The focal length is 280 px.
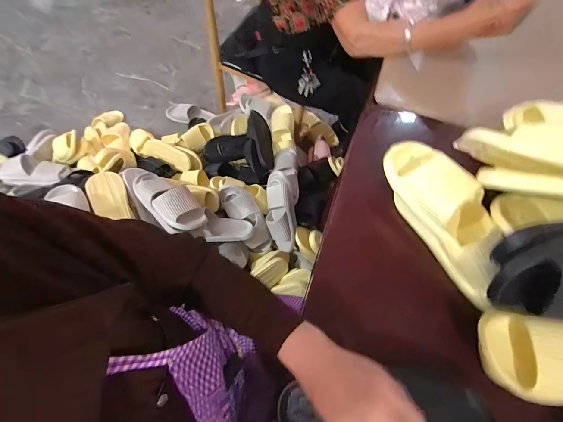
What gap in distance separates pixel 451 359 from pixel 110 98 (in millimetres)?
1908

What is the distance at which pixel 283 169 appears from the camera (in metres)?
1.12

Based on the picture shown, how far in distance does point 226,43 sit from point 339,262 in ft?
3.19

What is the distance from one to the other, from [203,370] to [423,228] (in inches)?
14.82

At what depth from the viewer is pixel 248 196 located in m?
1.02

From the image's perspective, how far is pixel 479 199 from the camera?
430mm

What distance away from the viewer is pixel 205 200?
1.01 metres

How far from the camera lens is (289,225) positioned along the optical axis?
98.2cm

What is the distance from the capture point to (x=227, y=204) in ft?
3.27

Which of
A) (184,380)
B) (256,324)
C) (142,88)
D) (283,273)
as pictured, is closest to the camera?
(184,380)

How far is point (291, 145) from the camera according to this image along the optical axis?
4.022ft

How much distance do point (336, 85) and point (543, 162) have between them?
30.02 inches

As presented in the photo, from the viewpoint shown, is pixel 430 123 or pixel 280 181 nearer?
pixel 430 123

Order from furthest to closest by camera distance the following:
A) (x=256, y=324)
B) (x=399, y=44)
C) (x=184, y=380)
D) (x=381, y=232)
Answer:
(x=399, y=44)
(x=381, y=232)
(x=256, y=324)
(x=184, y=380)

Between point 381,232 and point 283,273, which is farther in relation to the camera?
point 283,273

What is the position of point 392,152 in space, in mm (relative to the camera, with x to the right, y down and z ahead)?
(180, -95, 456)

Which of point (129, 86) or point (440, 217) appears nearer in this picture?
point (440, 217)

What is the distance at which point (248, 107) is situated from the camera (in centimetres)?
133.7

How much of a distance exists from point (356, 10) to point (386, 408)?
776 millimetres

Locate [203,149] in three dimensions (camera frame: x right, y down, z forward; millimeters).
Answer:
(-339, -270, 1223)

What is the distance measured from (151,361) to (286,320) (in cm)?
17.9

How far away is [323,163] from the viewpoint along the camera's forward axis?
1.28m

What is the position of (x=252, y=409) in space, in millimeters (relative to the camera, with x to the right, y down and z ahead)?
(-50, 343, 484)
